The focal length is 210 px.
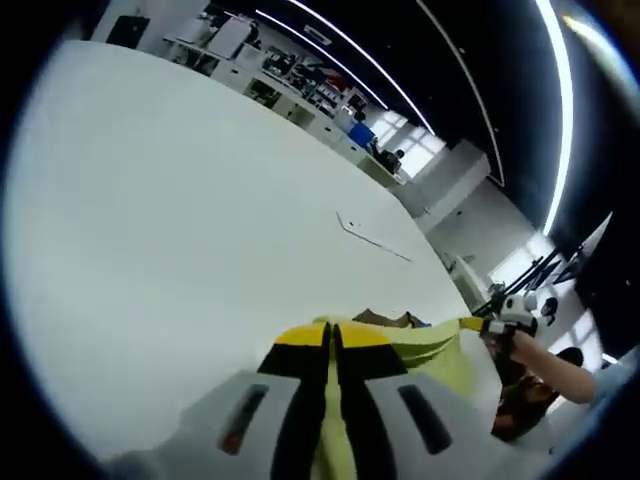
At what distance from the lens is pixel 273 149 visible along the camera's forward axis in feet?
1.396

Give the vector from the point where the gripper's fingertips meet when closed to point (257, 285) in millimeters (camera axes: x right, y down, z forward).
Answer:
(-63, -4, 54)

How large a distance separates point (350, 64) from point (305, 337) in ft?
22.002

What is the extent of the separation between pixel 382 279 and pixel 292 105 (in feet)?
14.780

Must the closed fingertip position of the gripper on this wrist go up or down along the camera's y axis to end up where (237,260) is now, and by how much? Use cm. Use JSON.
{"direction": "up", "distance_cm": 2.6}

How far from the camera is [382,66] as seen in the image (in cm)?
354.7

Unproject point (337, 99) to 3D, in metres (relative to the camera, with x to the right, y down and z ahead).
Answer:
(0.226, -3.998, 5.350)

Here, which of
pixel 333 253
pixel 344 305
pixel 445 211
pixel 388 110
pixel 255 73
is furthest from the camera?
pixel 388 110

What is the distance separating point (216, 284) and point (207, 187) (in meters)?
0.125

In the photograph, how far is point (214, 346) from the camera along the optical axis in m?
0.113

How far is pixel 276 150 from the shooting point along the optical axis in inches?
17.02

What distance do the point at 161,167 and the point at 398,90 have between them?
18.027 ft

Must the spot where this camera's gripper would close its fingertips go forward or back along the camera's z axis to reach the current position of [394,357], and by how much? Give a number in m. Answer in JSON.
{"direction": "back", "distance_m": 0.049}

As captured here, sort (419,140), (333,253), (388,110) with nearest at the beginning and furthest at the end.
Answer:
(333,253)
(419,140)
(388,110)

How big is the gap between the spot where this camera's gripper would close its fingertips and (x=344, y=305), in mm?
122

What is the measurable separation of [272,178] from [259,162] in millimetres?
43

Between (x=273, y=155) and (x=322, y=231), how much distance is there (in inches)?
8.06

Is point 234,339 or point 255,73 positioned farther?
point 255,73

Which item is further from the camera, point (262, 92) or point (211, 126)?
point (262, 92)

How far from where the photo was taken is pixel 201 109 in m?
0.327

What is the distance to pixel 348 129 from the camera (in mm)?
2432

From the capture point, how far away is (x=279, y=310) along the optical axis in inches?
6.92

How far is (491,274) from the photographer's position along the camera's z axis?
3492 mm

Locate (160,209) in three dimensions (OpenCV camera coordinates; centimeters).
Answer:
(-15.6, -2.3, 14.7)

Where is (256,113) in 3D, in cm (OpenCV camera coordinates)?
(-22.7, -37.3, 54.7)

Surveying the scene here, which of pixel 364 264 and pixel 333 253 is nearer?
pixel 333 253

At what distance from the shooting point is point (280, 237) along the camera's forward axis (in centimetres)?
24.8
